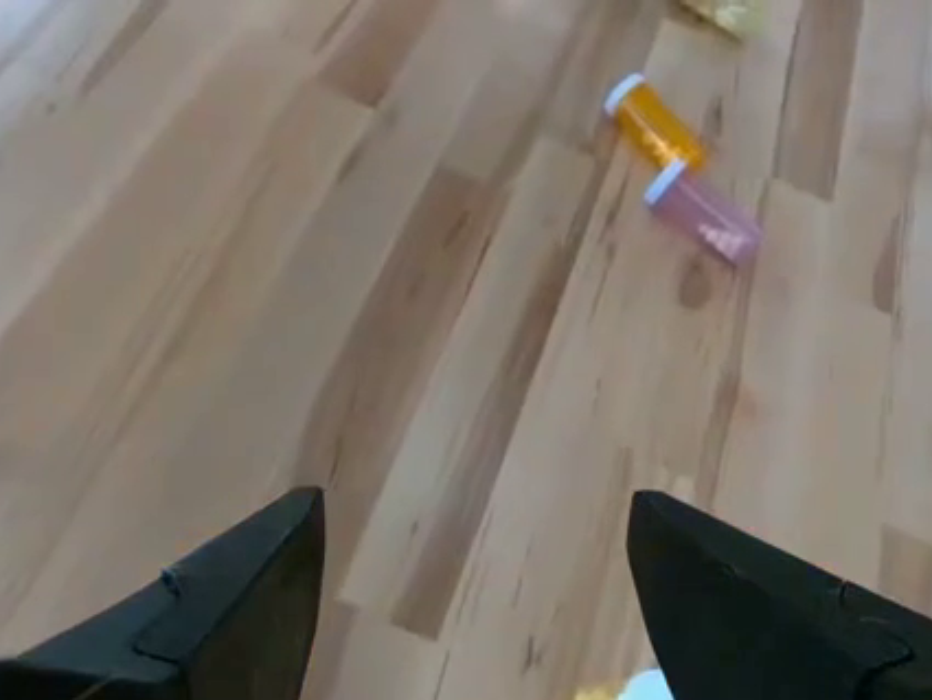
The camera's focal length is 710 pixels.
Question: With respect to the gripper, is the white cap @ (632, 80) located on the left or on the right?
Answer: right

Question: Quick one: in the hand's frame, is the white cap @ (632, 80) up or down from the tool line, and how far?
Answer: 9.0 centimeters up

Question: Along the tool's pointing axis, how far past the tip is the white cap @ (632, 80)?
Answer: 34.2 centimeters

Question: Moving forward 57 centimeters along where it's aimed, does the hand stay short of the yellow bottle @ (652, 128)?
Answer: no

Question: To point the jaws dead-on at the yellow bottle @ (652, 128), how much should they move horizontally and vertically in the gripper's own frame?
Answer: 11.7 centimeters to the right, 6.4 centimeters up

